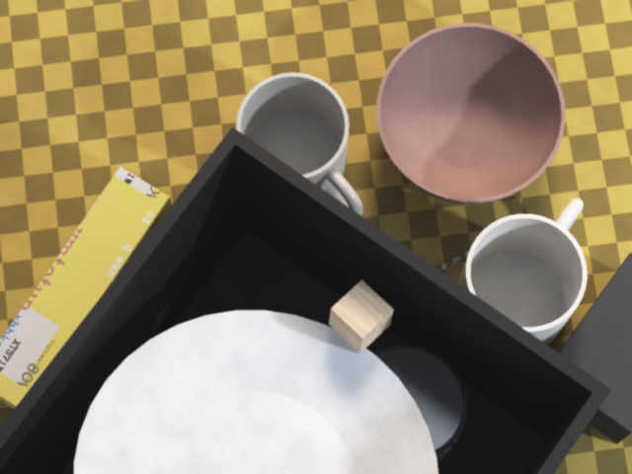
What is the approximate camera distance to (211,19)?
4.551 feet

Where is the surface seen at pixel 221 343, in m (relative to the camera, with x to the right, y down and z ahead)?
(-0.064, 0.072, 1.155)

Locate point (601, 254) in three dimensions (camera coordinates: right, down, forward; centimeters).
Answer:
(22.3, 1.4, 133.9)

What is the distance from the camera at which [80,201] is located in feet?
4.420

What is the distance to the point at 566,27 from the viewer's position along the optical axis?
4.551 ft

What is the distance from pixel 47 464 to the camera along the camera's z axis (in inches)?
48.35

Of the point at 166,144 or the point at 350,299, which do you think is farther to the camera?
the point at 166,144

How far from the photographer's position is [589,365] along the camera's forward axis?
125.6cm

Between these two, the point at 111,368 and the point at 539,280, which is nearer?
the point at 111,368

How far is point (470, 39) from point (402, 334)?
238 millimetres

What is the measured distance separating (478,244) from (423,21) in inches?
8.91

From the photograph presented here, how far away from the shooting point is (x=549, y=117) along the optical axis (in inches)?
52.36

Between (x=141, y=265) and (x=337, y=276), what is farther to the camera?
(x=337, y=276)

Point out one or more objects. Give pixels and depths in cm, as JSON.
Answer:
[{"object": "box", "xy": [608, 352], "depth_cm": 125.8}]

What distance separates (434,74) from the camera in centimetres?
135.8

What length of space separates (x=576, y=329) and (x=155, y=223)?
32.9cm

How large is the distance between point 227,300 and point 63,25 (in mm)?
266

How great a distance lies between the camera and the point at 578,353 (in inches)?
49.53
